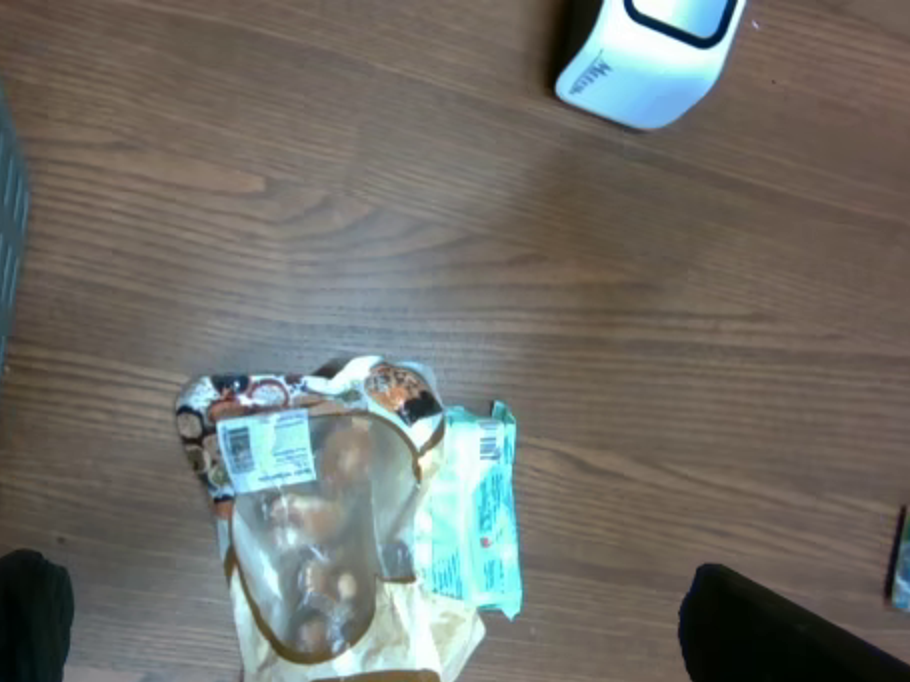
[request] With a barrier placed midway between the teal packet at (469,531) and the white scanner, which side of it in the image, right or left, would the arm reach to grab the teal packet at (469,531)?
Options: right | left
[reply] left
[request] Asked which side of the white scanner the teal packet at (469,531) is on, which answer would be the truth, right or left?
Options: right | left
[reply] left
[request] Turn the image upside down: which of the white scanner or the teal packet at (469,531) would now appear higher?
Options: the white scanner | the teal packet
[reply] the teal packet
